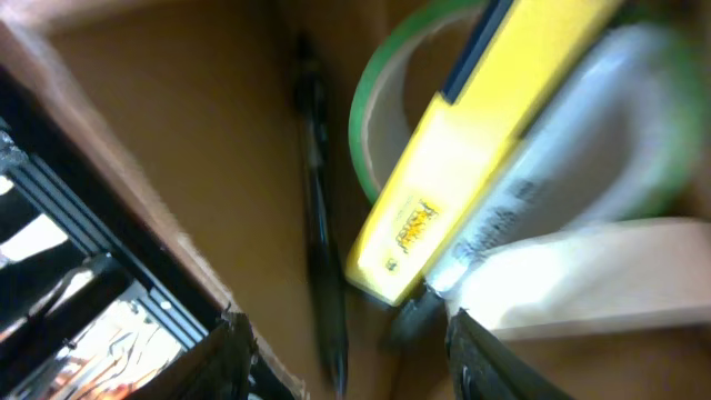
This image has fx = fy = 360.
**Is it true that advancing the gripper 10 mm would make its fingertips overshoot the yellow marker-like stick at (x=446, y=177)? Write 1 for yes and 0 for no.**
0

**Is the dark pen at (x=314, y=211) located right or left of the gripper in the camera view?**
left

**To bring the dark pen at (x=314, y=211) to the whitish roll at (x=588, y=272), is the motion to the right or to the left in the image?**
right

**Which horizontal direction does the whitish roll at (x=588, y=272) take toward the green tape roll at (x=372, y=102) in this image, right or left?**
left

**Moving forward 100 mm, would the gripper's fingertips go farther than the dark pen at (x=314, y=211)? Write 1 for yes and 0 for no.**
1

